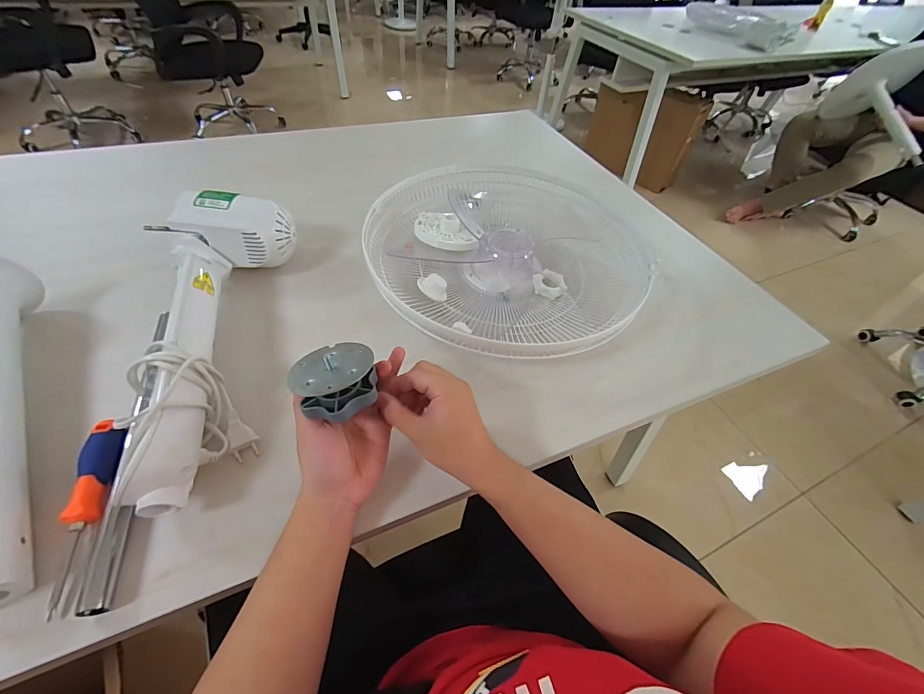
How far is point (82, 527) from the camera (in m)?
0.364
